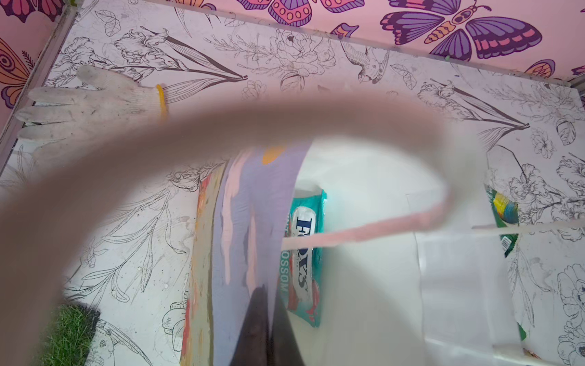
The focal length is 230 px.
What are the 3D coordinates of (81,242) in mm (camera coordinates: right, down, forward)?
(-303, 81, 301)

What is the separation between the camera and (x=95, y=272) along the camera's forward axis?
297 millimetres

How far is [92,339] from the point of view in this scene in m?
0.28

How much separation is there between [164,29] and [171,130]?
0.21 m

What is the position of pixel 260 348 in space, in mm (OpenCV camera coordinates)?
(-9, 43, 65)

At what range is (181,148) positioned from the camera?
1.202 ft

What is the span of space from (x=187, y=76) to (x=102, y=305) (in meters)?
0.36

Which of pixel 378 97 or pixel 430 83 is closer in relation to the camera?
pixel 378 97

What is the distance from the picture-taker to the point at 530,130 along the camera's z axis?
550 mm

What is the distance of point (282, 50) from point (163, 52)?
0.766 ft

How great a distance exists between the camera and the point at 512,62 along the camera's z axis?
0.60 meters

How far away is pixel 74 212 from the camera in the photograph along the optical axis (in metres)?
0.31

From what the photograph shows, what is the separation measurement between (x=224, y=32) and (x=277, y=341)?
0.52 m

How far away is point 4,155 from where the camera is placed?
308 millimetres

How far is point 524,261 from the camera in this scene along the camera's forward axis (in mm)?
460

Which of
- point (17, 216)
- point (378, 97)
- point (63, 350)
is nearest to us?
point (63, 350)

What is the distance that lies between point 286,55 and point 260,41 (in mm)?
60

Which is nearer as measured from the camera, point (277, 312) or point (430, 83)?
point (277, 312)

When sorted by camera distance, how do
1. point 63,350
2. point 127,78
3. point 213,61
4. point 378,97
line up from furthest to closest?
1. point 378,97
2. point 213,61
3. point 127,78
4. point 63,350

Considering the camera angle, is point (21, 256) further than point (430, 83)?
No

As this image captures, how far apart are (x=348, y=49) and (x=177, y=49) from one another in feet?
1.16

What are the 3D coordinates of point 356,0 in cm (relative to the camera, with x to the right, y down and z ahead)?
(12.5, -34.2, 46.3)

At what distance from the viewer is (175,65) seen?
0.40 m
